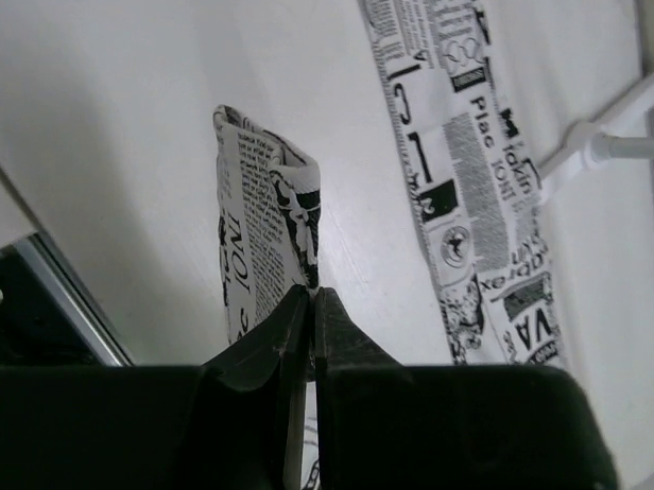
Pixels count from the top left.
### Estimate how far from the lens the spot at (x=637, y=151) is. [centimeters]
Its depth is about 45.3 centimeters.

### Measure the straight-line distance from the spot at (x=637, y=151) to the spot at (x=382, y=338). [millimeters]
That's roughly 350 millimeters.

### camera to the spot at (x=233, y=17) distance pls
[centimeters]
The depth is 32.0 centimeters.

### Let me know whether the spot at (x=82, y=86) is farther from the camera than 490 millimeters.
no

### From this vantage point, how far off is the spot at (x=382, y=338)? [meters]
The camera is 0.434 meters from the spot at (x=382, y=338).

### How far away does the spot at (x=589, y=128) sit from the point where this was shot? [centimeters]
Roughly 49.1 centimeters from the viewpoint.

